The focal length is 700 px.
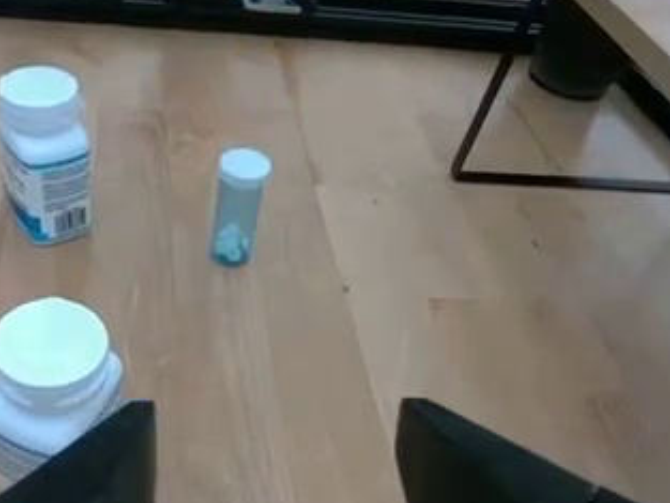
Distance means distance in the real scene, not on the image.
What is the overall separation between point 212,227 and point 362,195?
0.116 m

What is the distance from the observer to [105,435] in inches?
3.33

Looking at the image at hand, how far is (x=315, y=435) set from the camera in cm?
31.5

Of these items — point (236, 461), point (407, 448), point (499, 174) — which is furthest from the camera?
point (499, 174)

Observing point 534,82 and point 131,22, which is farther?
point 534,82

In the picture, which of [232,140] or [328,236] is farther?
[232,140]

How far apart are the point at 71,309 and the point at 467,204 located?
0.308 metres

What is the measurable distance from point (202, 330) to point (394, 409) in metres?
0.102

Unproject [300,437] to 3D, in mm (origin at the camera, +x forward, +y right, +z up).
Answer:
(311, -16, -84)

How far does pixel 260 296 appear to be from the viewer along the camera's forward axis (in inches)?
14.63

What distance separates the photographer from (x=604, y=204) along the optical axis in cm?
51.3

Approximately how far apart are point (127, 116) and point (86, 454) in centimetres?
42.6

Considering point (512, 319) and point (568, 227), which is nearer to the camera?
point (512, 319)

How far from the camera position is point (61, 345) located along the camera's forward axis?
0.219 metres

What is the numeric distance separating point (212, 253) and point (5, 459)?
18.3 centimetres

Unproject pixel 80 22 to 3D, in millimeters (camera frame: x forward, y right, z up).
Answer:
(555, -209, 188)

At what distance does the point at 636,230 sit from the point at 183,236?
11.79 inches

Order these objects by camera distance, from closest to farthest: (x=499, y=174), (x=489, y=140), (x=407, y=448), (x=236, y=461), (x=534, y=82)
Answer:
(x=407, y=448)
(x=236, y=461)
(x=499, y=174)
(x=489, y=140)
(x=534, y=82)

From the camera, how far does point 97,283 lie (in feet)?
1.150

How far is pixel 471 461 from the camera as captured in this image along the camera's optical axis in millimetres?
84

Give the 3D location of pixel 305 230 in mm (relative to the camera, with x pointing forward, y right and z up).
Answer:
(422, -19, 12)

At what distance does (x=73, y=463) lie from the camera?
0.075 metres

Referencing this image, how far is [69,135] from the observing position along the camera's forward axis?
1.094 feet
